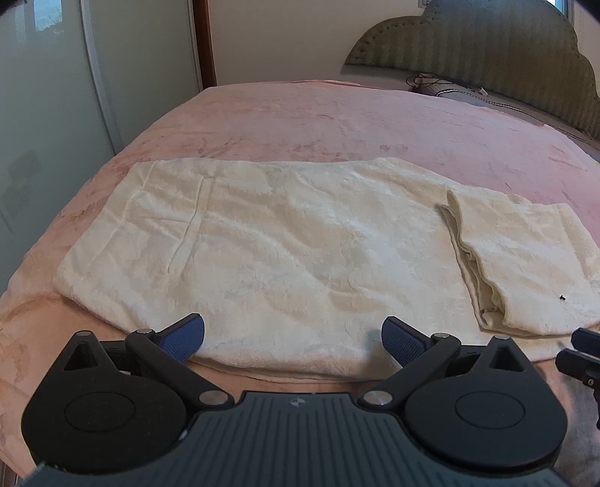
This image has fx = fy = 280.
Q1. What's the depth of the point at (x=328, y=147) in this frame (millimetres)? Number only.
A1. 375

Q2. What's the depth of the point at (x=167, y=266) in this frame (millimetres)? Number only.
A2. 198

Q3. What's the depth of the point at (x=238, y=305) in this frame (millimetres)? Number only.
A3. 177

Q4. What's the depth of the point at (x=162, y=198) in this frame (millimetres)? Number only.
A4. 252

